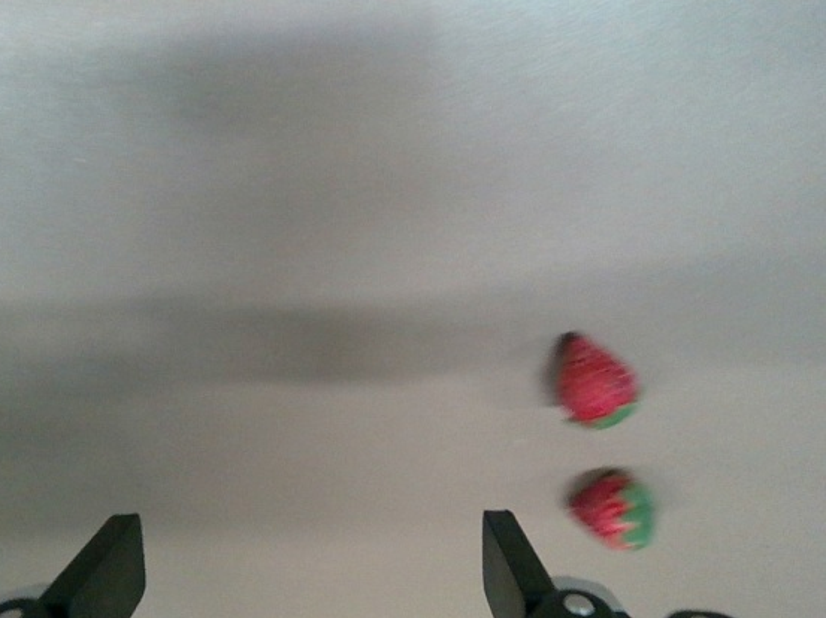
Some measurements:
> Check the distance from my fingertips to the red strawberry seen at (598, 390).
About 12.8 cm.
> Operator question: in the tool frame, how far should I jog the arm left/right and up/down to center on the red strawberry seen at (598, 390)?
Right: 10.8 cm, up: 2.1 cm.
